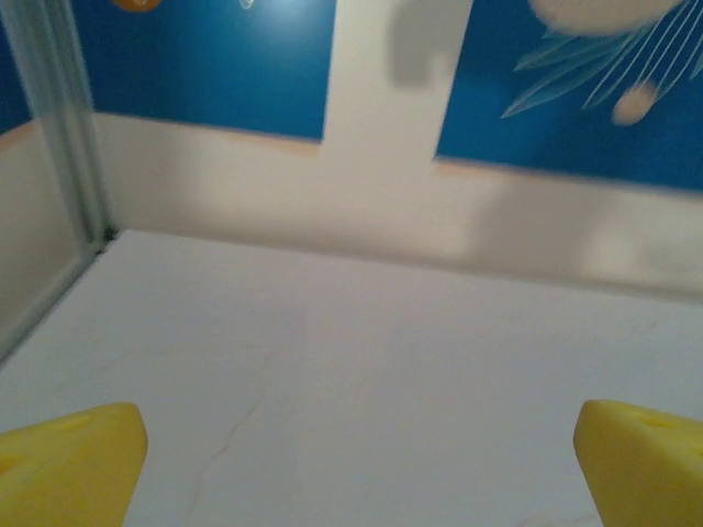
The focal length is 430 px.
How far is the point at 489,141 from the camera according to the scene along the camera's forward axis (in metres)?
0.469

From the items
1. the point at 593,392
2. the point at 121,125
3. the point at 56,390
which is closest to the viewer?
the point at 56,390

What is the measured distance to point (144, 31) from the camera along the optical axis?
1.379 feet

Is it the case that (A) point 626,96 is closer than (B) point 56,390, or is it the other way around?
(B) point 56,390

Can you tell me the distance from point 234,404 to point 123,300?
169mm

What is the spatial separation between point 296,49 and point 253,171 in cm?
14.2

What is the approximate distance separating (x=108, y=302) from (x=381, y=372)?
27.0 cm

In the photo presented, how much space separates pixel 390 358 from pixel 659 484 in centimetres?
33.6

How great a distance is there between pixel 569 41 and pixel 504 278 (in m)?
0.261

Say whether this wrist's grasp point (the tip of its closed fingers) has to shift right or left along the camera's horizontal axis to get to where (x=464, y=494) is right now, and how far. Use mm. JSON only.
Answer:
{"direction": "right", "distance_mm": 78}

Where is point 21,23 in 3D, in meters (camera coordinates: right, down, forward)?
(-0.300, -0.217, 0.389)

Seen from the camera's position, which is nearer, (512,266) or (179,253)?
(179,253)

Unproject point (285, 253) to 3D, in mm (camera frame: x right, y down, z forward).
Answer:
(-80, -12, 514)

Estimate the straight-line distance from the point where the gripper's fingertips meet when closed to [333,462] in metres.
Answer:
0.247

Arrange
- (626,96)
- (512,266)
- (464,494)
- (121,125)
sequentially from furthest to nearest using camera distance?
1. (512,266)
2. (121,125)
3. (626,96)
4. (464,494)

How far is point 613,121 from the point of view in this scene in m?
0.451

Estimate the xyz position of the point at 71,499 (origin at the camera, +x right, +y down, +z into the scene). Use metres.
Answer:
(-0.047, 0.040, 0.072)

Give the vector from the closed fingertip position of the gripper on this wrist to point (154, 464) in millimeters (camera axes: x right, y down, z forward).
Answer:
(-139, 105, 203)

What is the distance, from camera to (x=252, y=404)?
13.59 inches

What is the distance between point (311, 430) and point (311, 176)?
28.5cm

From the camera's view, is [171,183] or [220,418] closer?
[220,418]

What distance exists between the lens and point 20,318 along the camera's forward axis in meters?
0.415

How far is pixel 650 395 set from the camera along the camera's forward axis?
0.404 meters

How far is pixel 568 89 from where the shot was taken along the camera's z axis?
436mm

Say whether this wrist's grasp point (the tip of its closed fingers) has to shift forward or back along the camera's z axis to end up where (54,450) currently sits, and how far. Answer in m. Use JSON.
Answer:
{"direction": "back", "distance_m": 0.023}

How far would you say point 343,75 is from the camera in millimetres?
437

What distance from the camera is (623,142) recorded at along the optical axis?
1.515 ft
